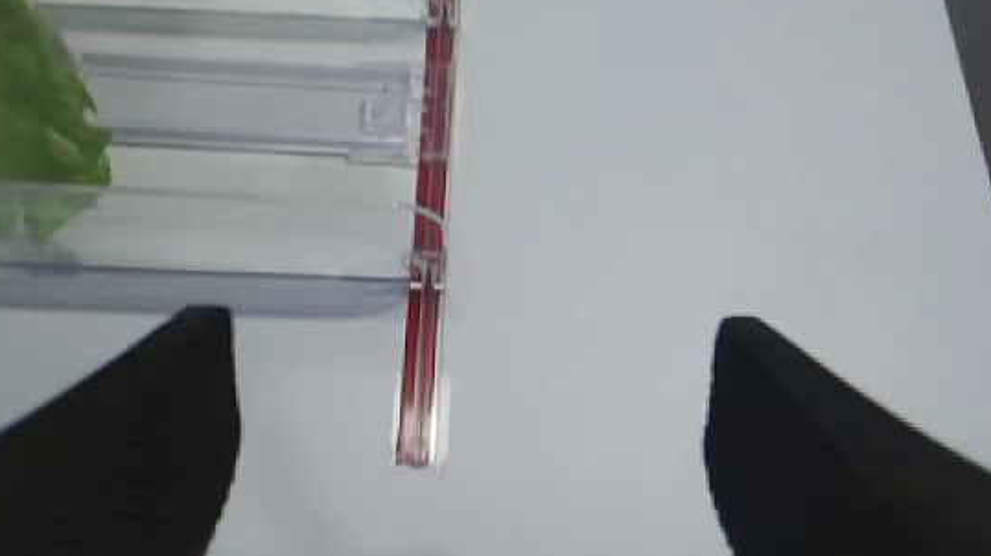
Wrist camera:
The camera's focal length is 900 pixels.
How far should the end effector advance along its axis to be level with the ruffled cabbage?
132 mm
What is the current distance between the fingertips and the red strip?
173 mm
Measure the sideways offset of the ruffled cabbage from the jaws.
left by 128 mm
